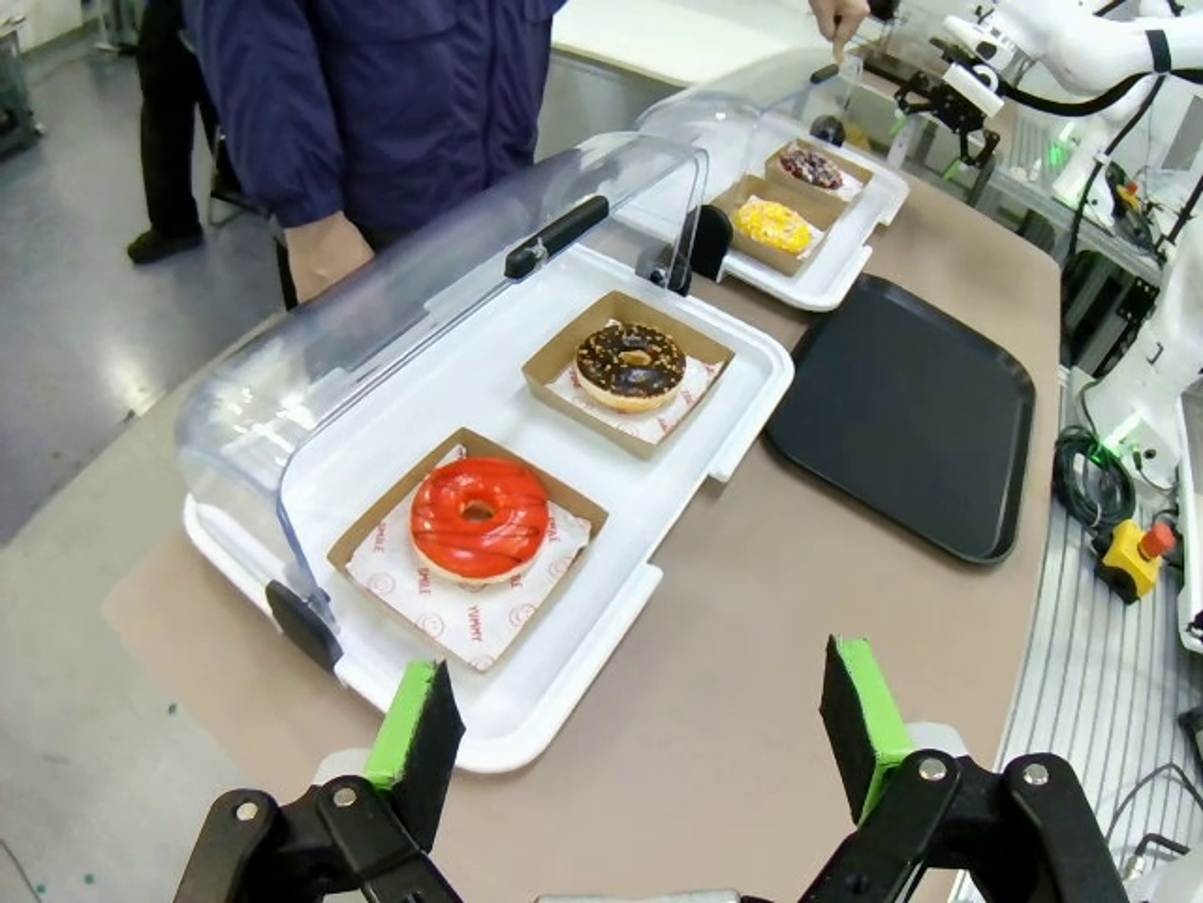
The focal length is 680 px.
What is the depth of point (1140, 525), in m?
0.676
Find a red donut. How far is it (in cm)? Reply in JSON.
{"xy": [478, 518], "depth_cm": 45.3}
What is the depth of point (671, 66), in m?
1.033
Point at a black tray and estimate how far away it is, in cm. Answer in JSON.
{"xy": [905, 409], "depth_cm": 62.9}
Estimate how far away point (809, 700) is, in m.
0.440
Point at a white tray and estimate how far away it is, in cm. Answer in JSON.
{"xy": [515, 704], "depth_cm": 40.6}
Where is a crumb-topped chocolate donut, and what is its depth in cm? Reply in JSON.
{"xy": [628, 365], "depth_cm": 56.3}
